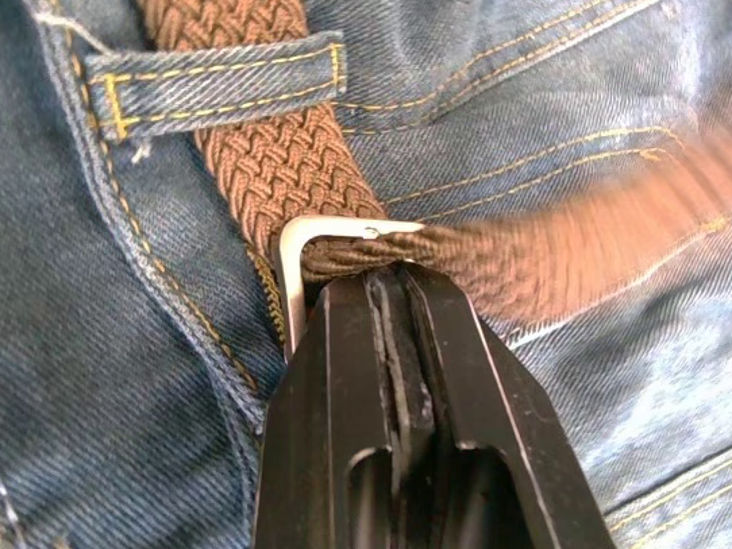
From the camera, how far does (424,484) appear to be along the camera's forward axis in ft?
0.208

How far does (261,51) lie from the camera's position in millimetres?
90

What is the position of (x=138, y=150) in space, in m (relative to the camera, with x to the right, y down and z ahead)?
(-0.038, -0.021, 0.086)

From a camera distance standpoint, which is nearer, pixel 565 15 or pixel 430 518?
pixel 430 518

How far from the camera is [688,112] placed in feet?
0.512

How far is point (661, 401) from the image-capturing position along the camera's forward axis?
0.129m

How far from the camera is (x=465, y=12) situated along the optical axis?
0.124 meters

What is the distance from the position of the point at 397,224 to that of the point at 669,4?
0.450ft

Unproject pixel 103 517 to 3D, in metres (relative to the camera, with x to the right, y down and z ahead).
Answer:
(-0.038, 0.036, 0.076)

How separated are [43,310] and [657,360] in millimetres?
127

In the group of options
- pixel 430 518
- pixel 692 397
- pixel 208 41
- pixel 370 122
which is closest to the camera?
pixel 430 518

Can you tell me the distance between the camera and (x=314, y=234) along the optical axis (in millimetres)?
89

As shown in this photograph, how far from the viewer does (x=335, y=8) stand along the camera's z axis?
107 millimetres

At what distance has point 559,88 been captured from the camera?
5.39 inches

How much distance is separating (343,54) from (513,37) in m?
0.053

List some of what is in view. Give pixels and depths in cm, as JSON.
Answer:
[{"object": "single buckle", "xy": [292, 258], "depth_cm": 8.7}]

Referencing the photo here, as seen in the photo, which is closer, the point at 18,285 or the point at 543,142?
the point at 18,285

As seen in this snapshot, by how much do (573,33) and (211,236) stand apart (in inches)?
4.54
